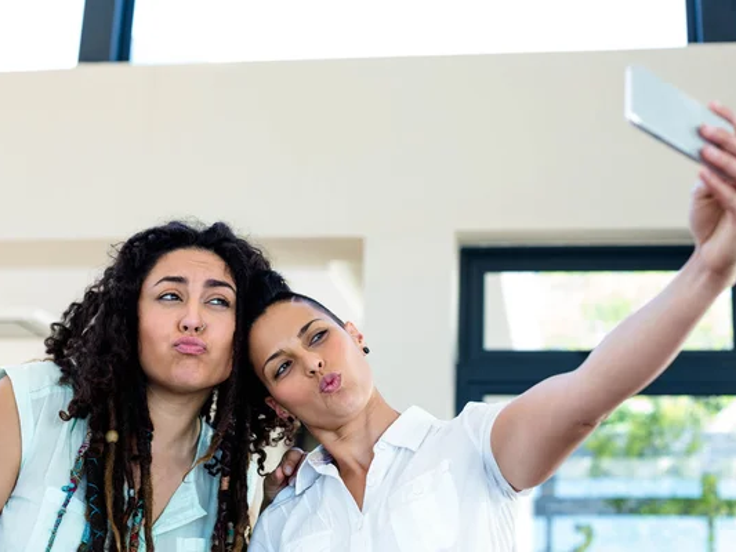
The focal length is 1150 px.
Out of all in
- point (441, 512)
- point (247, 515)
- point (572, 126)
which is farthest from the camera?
point (572, 126)

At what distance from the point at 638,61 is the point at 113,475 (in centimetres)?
221

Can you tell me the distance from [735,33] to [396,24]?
1.07 meters

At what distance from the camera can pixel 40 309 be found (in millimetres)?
5203

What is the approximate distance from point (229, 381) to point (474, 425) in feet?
1.79

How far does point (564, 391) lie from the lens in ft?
4.96

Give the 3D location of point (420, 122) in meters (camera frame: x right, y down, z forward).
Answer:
(0.16, -0.47, 3.53)

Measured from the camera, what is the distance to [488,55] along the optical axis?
11.7 ft

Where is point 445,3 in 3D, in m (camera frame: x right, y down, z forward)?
(0.25, -0.90, 3.77)

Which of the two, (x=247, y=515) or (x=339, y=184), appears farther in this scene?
(x=339, y=184)

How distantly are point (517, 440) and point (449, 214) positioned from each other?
6.17 feet

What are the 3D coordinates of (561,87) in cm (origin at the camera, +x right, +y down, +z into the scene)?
(59, -57, 349)

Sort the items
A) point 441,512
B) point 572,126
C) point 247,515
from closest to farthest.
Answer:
point 441,512 < point 247,515 < point 572,126

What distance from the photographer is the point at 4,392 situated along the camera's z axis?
6.31 ft

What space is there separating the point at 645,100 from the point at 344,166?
244 cm

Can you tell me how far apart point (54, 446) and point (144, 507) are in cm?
18

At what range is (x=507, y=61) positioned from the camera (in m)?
3.54

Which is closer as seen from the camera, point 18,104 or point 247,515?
point 247,515

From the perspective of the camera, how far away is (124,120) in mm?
3698

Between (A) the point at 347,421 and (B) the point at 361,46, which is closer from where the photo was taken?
(A) the point at 347,421

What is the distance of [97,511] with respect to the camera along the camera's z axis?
193 cm

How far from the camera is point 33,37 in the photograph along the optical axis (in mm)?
3989

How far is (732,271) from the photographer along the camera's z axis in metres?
1.33
